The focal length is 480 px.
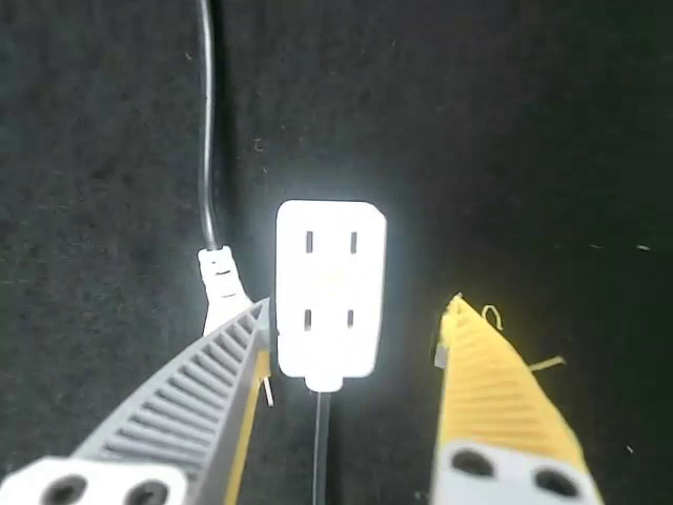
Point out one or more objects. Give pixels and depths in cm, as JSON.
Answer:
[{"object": "white outlet socket", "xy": [329, 284], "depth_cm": 12.0}]

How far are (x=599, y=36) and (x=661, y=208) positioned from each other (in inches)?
2.07

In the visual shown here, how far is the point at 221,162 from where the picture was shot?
0.137 m

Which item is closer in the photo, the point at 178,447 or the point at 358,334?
the point at 178,447

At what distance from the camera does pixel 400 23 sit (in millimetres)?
130

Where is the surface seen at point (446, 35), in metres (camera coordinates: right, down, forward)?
(0.033, -0.057, 0.130)

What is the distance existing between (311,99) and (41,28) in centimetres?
7.5

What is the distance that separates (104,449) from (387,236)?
9.0 cm

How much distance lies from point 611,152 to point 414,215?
0.190 ft

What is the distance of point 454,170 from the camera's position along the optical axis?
137mm

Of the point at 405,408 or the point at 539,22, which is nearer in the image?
the point at 539,22

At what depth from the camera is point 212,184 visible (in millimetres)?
138

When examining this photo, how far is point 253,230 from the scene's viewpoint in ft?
0.461

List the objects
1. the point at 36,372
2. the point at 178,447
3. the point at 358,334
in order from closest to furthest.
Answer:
the point at 178,447
the point at 358,334
the point at 36,372

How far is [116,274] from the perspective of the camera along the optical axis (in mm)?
144

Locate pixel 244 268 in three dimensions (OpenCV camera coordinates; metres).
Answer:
(-0.024, 0.007, 0.143)

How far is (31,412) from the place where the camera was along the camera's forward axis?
15.4 centimetres

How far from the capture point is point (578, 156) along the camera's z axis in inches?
5.37
